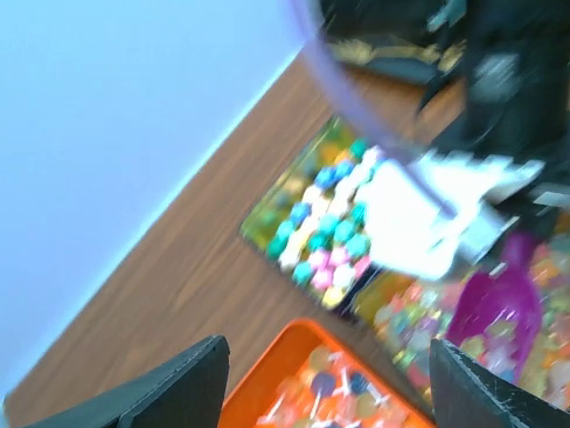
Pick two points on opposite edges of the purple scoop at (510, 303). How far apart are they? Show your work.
Real size ≈ 5.5 cm
Endpoints: (466, 284), (541, 316)
Apparent size = √((541 − 466)² + (316 − 284)²) = 82 px
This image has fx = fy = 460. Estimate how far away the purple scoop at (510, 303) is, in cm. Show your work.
Distance = focal length × real size / apparent size = 460 × 5.5 / 82 = 30.9 cm
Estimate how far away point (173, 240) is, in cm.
61.4
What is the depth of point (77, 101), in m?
0.535
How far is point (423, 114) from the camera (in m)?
0.506
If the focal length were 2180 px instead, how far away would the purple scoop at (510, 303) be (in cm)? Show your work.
Distance = focal length × real size / apparent size = 2180 × 5.5 / 82 = 146.2 cm
